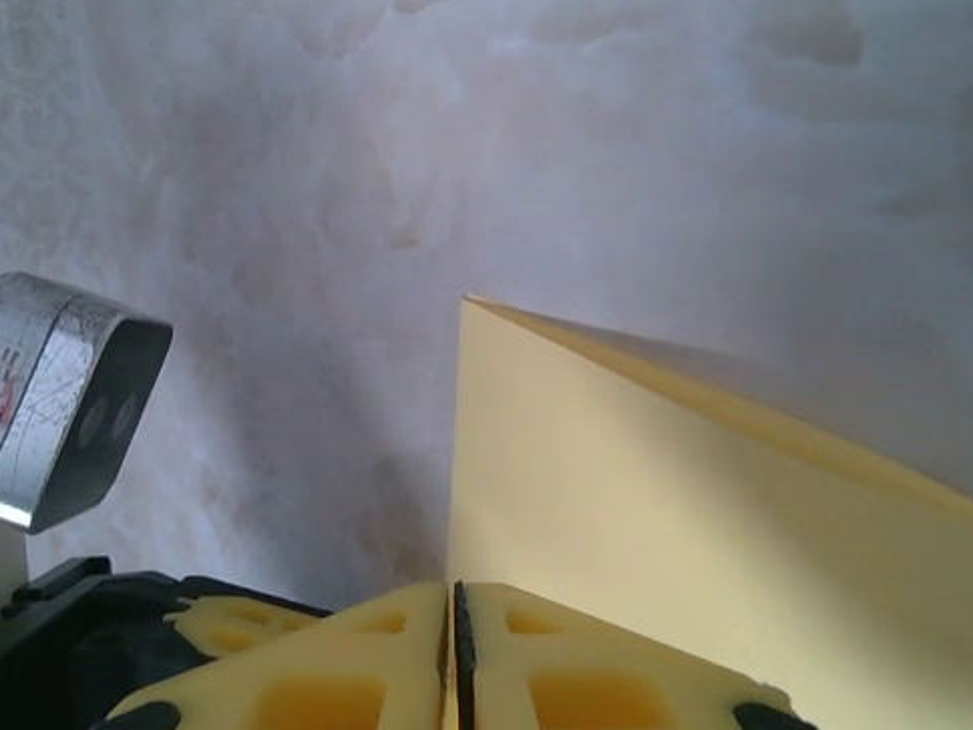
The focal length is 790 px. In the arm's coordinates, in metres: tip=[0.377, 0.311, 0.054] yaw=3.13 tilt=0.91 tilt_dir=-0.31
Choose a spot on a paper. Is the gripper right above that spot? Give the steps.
Paper: pixel (622, 491)
Going straight down, the gripper lands at: (671, 517)
Error right in the image ≈ -0.009 m
Error up in the image ≈ 0.001 m
Image right, in the arm's axes = (cos(yaw), sin(yaw)) = (cos(3.13), sin(3.13)) = (-1.000, 0.012)
Image up, in the arm's axes = (-sin(yaw), cos(yaw)) = (-0.012, -1.000)
Move = error right × image right + error up × image up = -0.009 × (-1.000, 0.012) + 0.001 × (-0.012, -1.000) = (0.009, -0.001) m
Goal = tip + move = (0.377, 0.311) + (0.009, -0.001) = (0.386, 0.310) m
Distance to move = √(0.009² + (-0.001)²) = 0.009 m
Lined up (within 0.02 m)? 0.009 < 0.02, so yes
